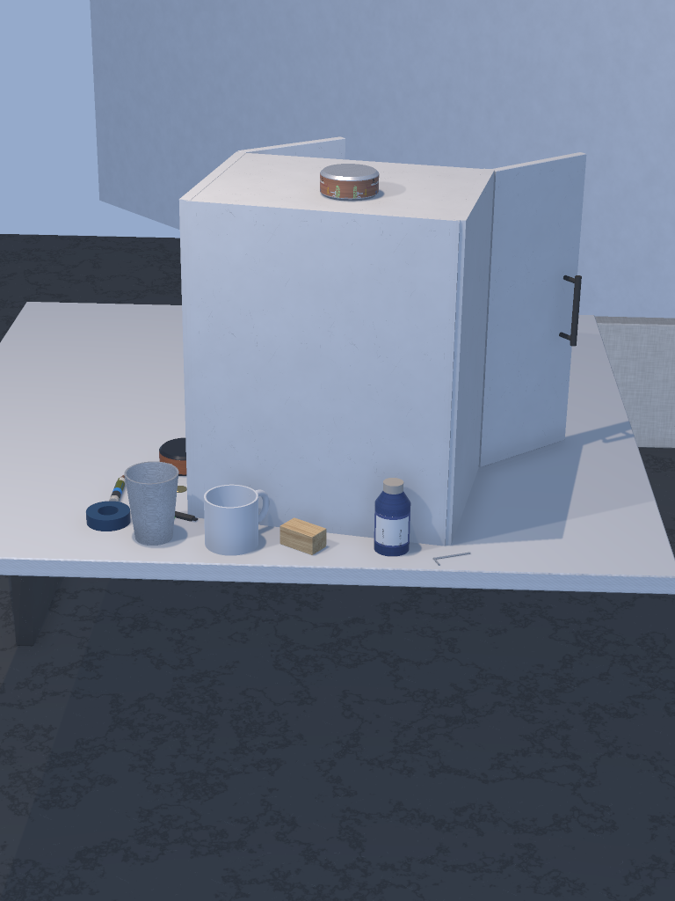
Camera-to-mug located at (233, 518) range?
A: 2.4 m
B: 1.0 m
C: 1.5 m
A
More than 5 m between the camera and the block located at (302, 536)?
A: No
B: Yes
A
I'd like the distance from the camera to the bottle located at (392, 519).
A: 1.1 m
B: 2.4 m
B
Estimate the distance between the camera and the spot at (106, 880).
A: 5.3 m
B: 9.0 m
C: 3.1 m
C
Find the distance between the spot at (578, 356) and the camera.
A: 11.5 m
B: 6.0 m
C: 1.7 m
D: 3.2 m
D
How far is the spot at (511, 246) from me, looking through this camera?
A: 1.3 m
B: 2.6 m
B
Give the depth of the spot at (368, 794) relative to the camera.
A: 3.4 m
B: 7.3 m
A
